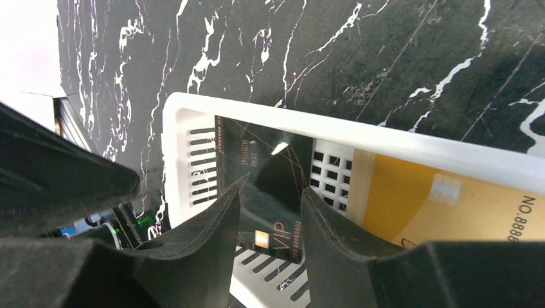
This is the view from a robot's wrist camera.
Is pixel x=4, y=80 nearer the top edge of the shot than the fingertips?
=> yes
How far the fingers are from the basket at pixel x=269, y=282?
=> 5.1cm
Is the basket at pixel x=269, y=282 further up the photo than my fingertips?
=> no
